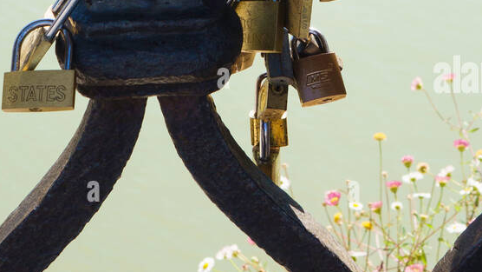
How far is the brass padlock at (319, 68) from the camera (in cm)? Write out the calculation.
Endpoints: (311, 29), (325, 104)
Actual span ~ 4.4 cm
Span in pixels = sqrt((325 - 311)**2 + (104 - 29)**2) = 76 px
Focal length ~ 3210 px
Depth = focal length * actual span / span in pixels = 3210 * 4.4 / 76 = 185.8 cm
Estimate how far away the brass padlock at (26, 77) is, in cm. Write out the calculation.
Endpoints: (38, 18), (38, 112)
Actual span ~ 5.1 cm
Span in pixels = 112 - 18 = 94 px
Depth = focal length * actual span / span in pixels = 3210 * 5.1 / 94 = 174.2 cm
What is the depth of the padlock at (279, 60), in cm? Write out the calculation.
Endpoints: (284, 29), (289, 84)
Actual span ~ 3.3 cm
Span in pixels = sqrt((289 - 284)**2 + (84 - 29)**2) = 55 px
Depth = focal length * actual span / span in pixels = 3210 * 3.3 / 55 = 192.6 cm
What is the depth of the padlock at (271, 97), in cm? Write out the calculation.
Endpoints: (266, 74), (266, 121)
Actual span ~ 2.7 cm
Span in pixels = 121 - 74 = 47 px
Depth = focal length * actual span / span in pixels = 3210 * 2.7 / 47 = 184.4 cm
